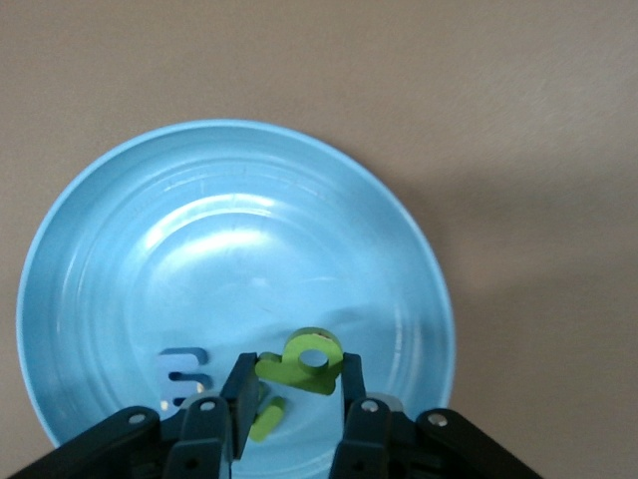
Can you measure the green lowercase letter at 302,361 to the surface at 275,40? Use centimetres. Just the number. 14.7
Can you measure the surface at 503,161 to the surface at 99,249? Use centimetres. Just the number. 20.1
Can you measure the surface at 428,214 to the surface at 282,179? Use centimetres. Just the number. 7.1
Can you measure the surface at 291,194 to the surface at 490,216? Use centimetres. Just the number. 9.5
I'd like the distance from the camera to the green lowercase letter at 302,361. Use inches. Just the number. 6.2
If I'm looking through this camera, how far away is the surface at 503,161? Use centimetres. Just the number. 18.0
